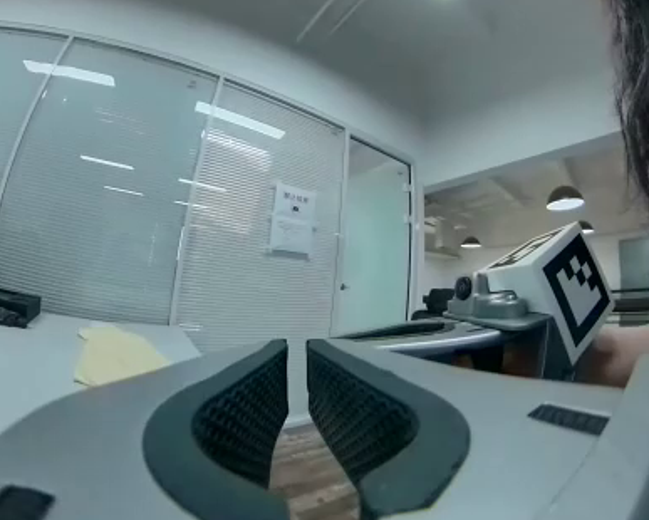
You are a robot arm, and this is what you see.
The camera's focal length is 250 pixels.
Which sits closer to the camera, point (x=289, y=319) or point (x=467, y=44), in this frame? point (x=289, y=319)
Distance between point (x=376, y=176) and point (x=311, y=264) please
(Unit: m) around 1.08 metres
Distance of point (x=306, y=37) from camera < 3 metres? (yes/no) yes
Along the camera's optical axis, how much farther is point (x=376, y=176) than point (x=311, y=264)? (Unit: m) around 0.45 metres
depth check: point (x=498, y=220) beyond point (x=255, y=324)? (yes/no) yes
